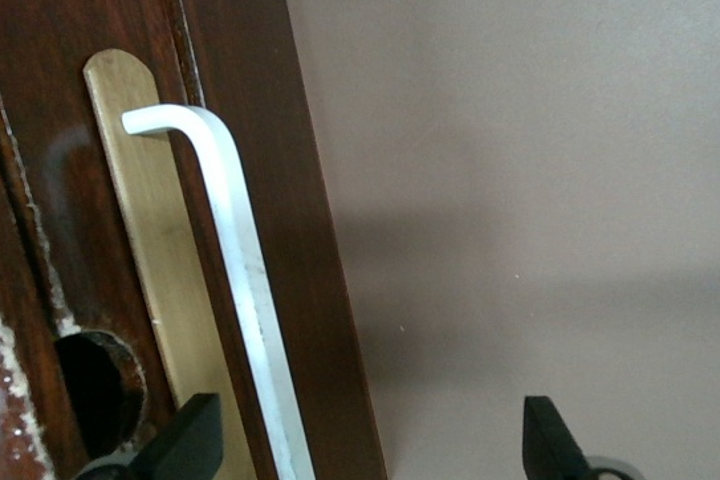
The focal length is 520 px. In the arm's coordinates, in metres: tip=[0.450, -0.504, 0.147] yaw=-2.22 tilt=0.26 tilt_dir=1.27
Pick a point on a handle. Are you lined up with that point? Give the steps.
Handle: pixel (207, 131)
Spot straight below the gripper: (451, 285)
Error right in the image ≈ -0.049 m
Error up in the image ≈ 0.093 m
Image right, in the arm's axes = (cos(yaw), sin(yaw)) = (cos(-2.22), sin(-2.22)) = (-0.605, -0.797)
Image up, in the arm's axes = (-sin(yaw), cos(yaw)) = (0.797, -0.605)
Move = error right × image right + error up × image up = -0.049 × (-0.605, -0.797) + 0.093 × (0.797, -0.605) = (0.104, -0.017) m
New position = tip + move = (0.450, -0.504) + (0.104, -0.017) = (0.554, -0.521) m
Distance to move = √(0.104² + (-0.017)²) = 0.105 m
Lined up (within 0.02 m)? 0.105 ≥ 0.02, so no
